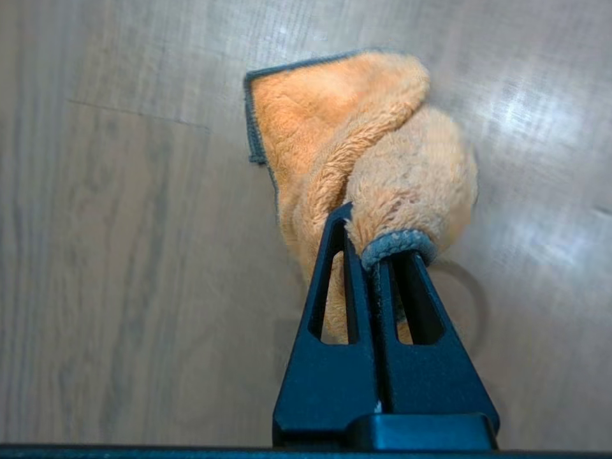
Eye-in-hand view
[request] In this image, which is closer: pixel (494,67) or pixel (55,123)?
[reply] Pixel (494,67) is closer to the camera.
[request] How distant is pixel (125,110) from pixel (55,123)?
[reply] ~3 inches
[request] Compute the depth of pixel (512,236) in camera coordinates.
[reply] Roughly 10 inches.
[request] What's the camera depth reading for pixel (177,331)?
[reply] Looks like 13 inches.
[request] Which is more close to camera, pixel (125,110) or pixel (456,89)?
[reply] Pixel (456,89) is closer.
